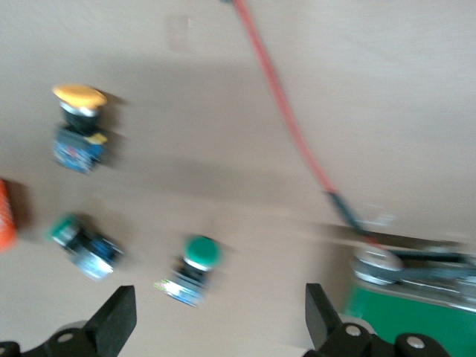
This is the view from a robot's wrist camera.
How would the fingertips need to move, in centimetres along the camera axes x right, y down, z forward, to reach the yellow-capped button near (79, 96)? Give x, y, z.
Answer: (-13.6, -14.0, 9.7)
